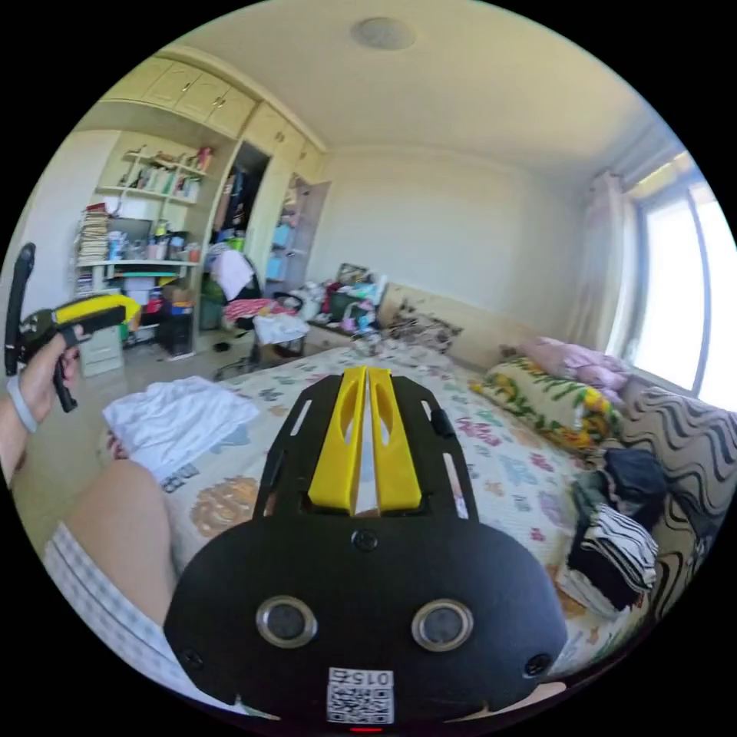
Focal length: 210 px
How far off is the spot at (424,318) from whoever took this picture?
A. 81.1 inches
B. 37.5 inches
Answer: A.
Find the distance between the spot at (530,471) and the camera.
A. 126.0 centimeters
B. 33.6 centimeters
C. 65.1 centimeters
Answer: C.
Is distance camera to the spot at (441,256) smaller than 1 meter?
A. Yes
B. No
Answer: B.
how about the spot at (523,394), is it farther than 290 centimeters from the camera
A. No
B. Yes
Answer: A.
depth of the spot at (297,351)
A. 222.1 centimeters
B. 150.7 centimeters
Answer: A.
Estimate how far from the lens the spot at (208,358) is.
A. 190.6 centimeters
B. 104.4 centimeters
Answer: A.
